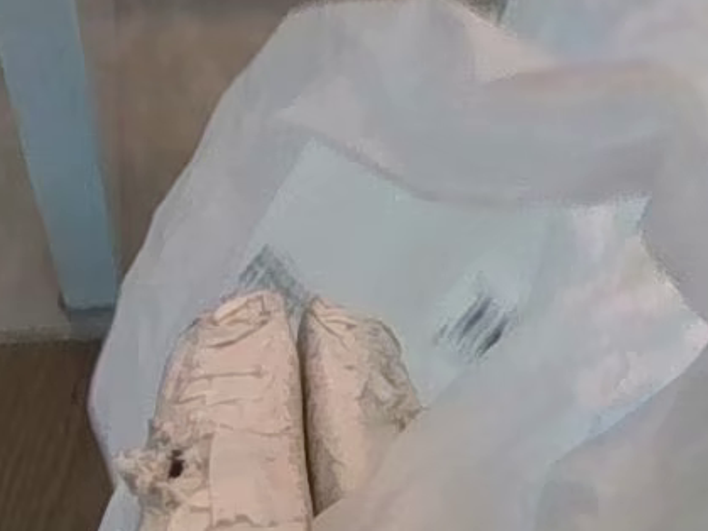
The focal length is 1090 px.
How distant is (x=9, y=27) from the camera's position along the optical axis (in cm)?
51.3

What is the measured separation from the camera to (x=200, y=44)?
890 mm

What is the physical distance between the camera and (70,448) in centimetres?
70.7

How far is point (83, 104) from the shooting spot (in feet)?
1.86

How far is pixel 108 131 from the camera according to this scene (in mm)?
660
